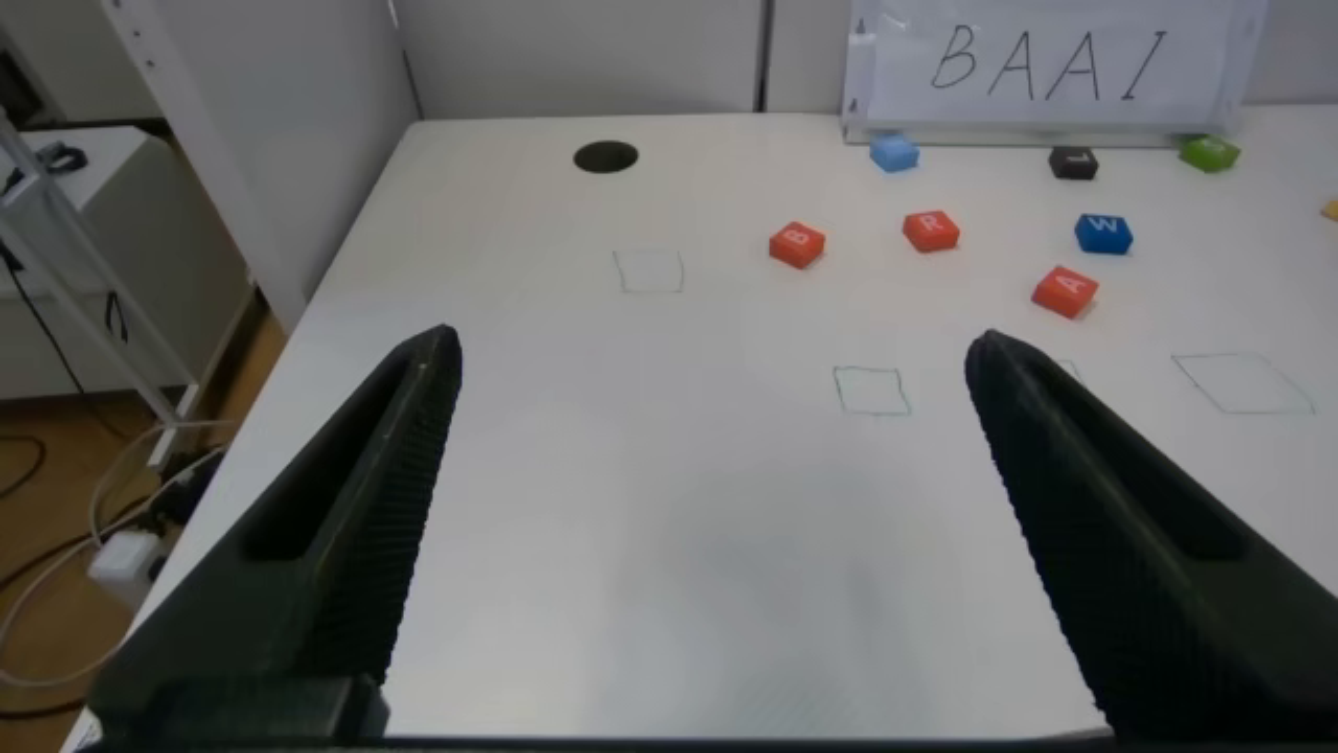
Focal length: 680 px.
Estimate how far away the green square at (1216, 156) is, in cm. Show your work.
Real size: about 4.0 cm
Edge pixels: (1188, 142), (1232, 164)
Size in the image = sqrt((1232 - 1188)^2 + (164 - 142)^2) = 49 px
Depth = focal length * real size / size in the image = 680 * 4.0 / 49 = 55.5 cm
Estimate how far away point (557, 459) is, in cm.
38.2
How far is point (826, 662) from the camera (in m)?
0.301
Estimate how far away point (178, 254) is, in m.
1.323
